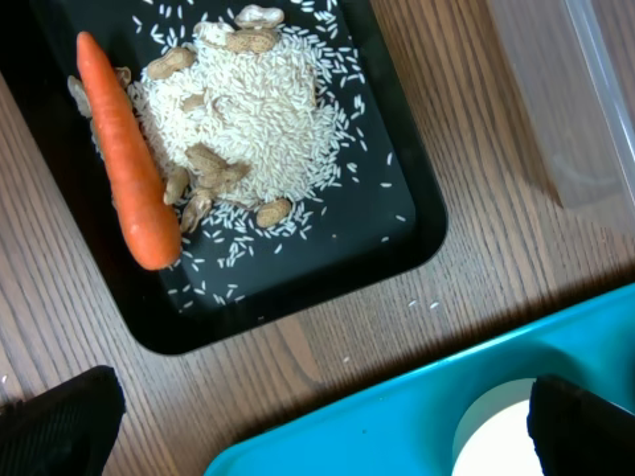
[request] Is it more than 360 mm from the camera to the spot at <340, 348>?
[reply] no
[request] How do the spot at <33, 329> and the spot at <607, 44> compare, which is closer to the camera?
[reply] the spot at <607, 44>
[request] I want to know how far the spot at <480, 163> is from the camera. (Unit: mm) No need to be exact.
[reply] roughly 255 mm
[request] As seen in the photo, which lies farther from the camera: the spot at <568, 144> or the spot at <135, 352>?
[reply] the spot at <135, 352>
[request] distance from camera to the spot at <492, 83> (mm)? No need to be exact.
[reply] roughly 247 mm
